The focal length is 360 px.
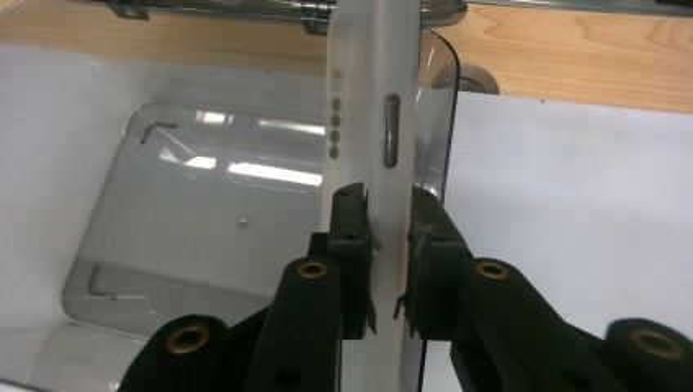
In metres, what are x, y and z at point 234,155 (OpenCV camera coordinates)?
(-0.080, -0.028, 0.254)

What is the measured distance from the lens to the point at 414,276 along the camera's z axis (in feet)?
0.267

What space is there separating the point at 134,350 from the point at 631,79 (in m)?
0.396

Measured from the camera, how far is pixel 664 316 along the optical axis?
0.200 metres

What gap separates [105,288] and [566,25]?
0.393 m

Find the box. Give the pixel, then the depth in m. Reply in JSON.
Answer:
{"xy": [203, 245], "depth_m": 0.237}

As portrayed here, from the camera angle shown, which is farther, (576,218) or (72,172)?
(72,172)

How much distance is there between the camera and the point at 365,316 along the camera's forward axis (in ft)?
0.266

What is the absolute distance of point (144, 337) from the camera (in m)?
0.224

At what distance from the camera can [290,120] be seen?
0.258 metres

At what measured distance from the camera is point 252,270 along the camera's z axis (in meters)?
0.230

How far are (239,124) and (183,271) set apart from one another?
0.360 ft

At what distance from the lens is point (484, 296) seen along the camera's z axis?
64mm

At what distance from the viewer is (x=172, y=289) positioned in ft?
0.758

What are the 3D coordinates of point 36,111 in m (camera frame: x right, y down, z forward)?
(-0.247, -0.067, 0.281)

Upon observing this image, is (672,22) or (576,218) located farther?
(672,22)

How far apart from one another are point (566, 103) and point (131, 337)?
327 millimetres

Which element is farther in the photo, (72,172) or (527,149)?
(72,172)
